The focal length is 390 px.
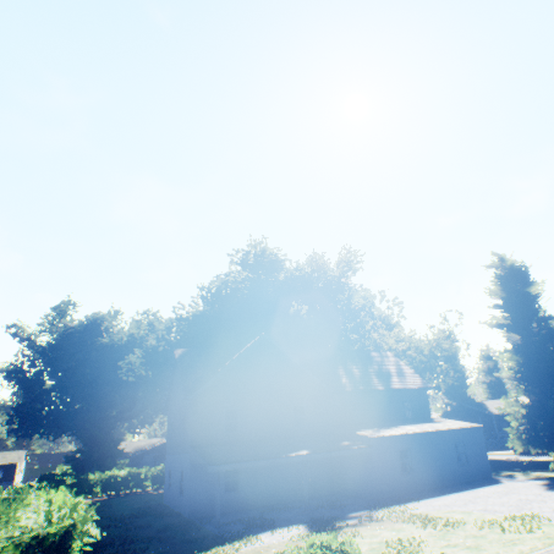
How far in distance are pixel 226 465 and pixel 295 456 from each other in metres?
3.91

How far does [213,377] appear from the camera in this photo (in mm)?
26668

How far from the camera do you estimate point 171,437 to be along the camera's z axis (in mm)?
32202

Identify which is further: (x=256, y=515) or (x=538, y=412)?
(x=538, y=412)

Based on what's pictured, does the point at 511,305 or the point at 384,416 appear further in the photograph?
the point at 384,416

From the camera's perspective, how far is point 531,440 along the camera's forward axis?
83.2 ft

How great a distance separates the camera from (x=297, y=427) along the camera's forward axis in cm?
2791

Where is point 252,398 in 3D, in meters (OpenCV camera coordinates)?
(-1.54, 8.59, 27.57)

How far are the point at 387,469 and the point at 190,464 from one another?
40.1 ft

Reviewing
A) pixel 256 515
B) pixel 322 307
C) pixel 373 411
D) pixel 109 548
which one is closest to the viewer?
pixel 109 548

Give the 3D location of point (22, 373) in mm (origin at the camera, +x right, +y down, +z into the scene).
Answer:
(-38998, 15373, 65443)

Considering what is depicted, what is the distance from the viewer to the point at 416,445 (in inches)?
992

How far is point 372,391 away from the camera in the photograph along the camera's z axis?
31.3 metres

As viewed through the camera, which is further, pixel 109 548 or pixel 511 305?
pixel 511 305

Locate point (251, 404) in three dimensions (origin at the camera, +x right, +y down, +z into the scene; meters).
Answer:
(-1.61, 8.96, 27.38)

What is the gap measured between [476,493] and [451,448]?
214 inches

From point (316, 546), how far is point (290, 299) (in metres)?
40.0

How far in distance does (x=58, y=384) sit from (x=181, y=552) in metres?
57.7

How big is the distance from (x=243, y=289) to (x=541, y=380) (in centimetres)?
3579

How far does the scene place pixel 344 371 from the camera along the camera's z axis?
33.3 metres

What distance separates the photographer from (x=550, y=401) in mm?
22917

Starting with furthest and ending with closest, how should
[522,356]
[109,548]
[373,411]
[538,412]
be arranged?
[373,411] → [522,356] → [538,412] → [109,548]

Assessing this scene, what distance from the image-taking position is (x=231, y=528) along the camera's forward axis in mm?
19304
